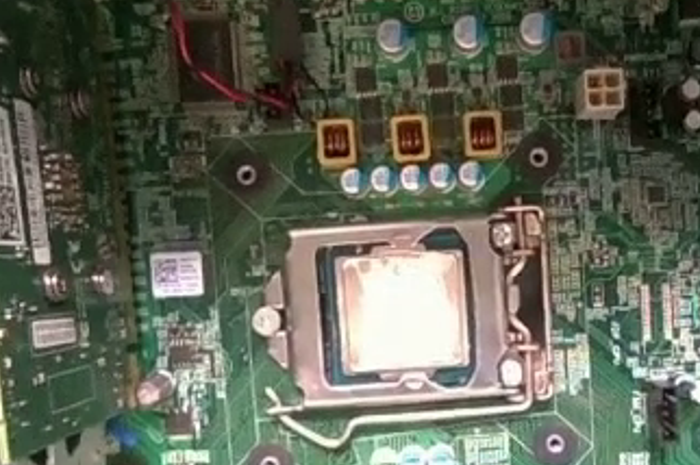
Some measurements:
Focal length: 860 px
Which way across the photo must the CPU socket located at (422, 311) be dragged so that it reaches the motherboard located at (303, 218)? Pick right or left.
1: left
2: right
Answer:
1
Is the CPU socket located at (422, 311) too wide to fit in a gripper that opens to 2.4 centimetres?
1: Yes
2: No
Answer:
1
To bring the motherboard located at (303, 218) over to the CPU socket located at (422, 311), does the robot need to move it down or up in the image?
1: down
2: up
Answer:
1
